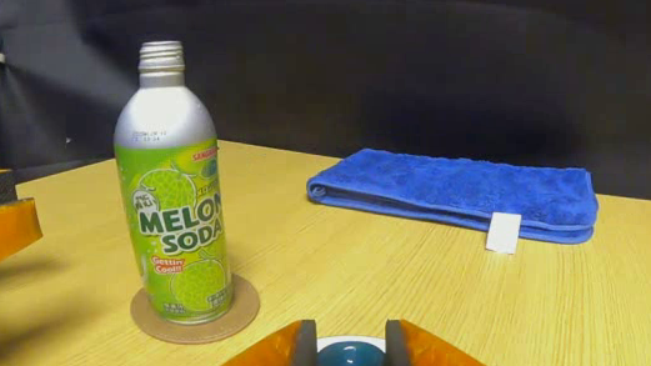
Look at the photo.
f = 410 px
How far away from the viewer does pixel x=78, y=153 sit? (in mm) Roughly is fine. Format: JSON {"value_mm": 823}
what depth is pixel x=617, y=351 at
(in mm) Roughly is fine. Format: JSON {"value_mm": 190}
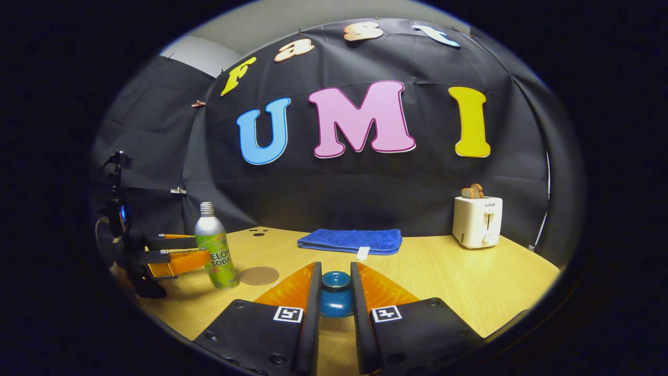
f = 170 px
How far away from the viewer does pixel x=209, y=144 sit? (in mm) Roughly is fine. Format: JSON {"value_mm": 818}
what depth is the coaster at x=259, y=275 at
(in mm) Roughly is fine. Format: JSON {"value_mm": 311}
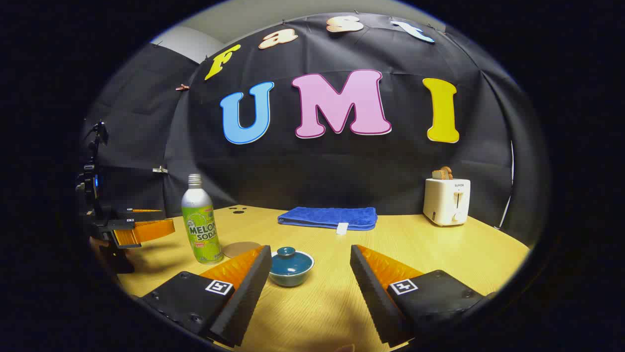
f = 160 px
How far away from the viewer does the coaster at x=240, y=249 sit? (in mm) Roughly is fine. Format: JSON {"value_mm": 305}
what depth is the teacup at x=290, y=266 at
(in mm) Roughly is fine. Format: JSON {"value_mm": 177}
